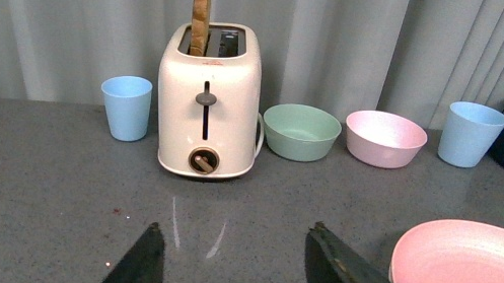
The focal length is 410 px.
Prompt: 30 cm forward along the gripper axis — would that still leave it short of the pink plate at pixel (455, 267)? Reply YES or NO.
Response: NO

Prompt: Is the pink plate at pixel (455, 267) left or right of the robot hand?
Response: Right

